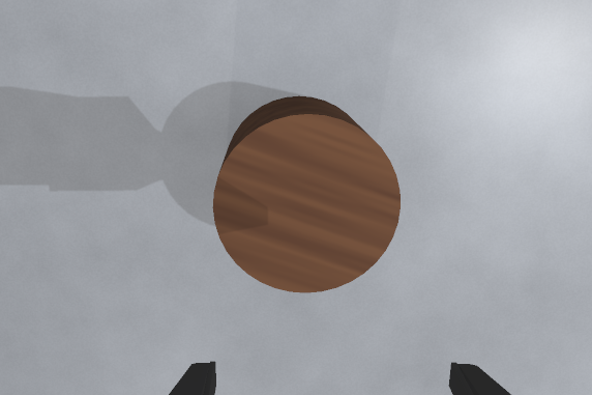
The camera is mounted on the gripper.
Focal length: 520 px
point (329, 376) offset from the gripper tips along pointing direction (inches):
4
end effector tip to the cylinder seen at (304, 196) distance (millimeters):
67
